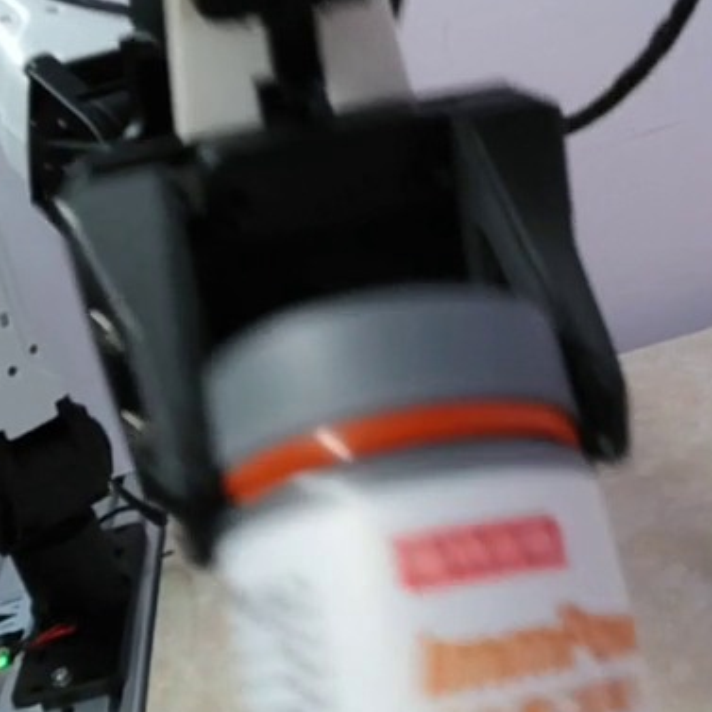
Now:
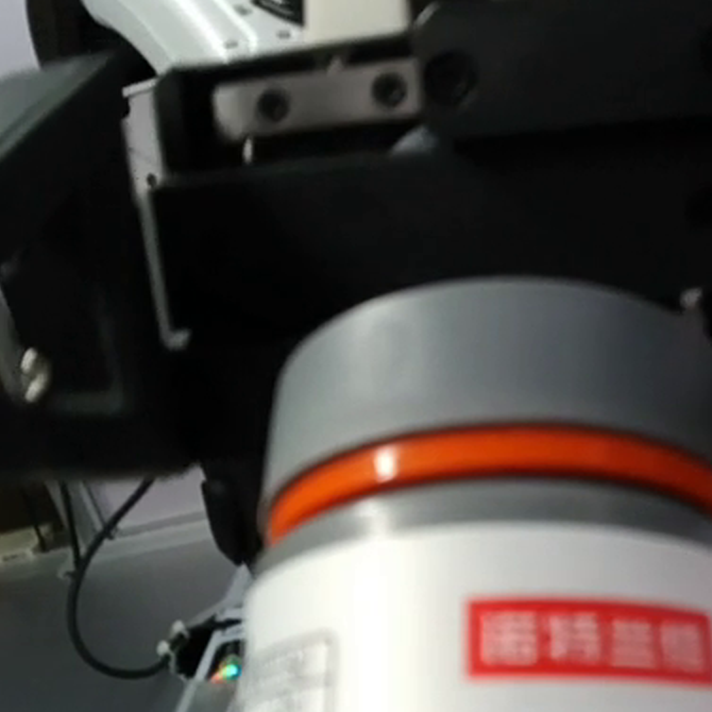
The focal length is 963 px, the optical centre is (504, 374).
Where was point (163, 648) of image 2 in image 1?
out of view
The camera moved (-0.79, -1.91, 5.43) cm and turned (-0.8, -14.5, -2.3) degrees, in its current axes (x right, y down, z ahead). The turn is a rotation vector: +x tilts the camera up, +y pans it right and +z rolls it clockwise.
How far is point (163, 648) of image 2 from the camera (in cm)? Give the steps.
In image 1: out of view, so can't triangulate
Depth by eye: about 60.1 cm
